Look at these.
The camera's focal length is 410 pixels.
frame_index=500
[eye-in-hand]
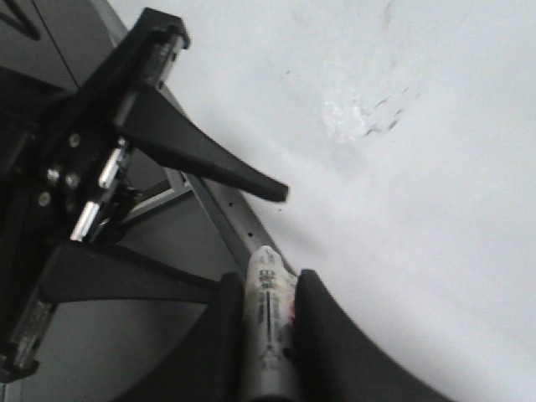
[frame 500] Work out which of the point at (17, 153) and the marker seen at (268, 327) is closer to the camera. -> the marker seen at (268, 327)
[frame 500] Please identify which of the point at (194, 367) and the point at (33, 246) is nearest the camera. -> the point at (194, 367)
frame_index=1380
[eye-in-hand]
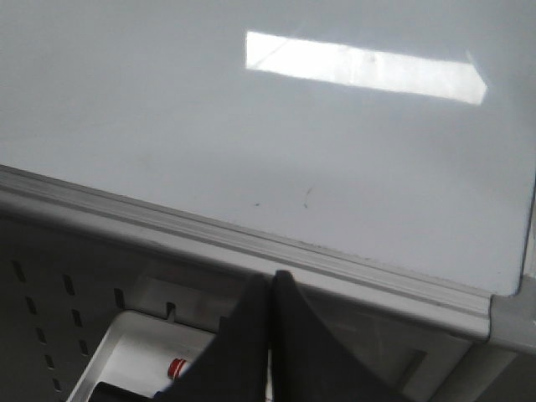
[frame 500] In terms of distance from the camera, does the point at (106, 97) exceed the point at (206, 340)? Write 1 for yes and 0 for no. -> 1
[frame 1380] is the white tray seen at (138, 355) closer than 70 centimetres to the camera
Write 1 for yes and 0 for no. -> 1
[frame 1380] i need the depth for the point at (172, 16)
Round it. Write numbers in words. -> twenty-one centimetres
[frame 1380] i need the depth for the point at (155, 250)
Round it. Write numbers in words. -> nineteen centimetres
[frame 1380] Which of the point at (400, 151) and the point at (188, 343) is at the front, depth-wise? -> the point at (400, 151)
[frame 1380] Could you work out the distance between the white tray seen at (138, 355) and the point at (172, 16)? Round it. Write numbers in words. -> twenty-three centimetres
